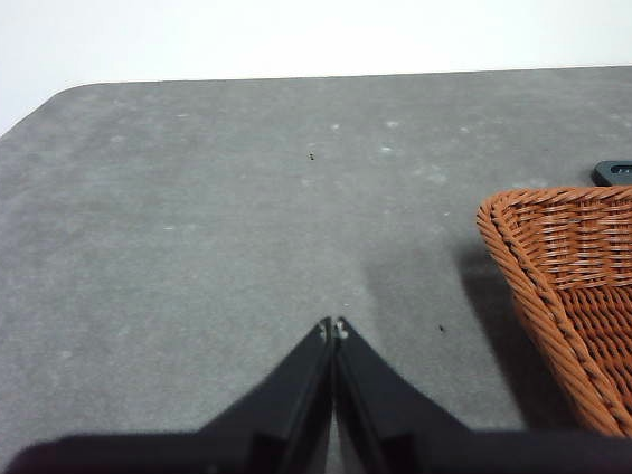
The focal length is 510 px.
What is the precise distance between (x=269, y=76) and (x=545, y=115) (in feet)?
1.24

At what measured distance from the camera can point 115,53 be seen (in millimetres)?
706

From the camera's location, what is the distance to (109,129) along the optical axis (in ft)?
1.92

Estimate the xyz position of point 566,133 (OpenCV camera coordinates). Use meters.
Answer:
(0.271, -0.112, 0.542)

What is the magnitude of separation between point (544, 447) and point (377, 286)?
0.28 m

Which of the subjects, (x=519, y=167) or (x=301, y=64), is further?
(x=301, y=64)

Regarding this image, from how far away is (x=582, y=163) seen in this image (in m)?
0.48

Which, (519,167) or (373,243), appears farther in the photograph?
(519,167)

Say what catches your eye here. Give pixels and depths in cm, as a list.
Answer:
- wicker basket (603, 286): 31.1 cm

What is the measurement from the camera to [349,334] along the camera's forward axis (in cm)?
12.0

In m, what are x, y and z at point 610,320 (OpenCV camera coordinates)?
(0.167, 0.047, 0.286)

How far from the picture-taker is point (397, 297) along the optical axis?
32.6 cm

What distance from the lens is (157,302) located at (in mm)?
330

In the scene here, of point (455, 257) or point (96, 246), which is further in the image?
point (96, 246)

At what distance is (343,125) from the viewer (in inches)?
22.87

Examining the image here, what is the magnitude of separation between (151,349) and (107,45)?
0.55m

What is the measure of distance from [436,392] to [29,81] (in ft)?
2.34

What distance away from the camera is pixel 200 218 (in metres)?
0.42
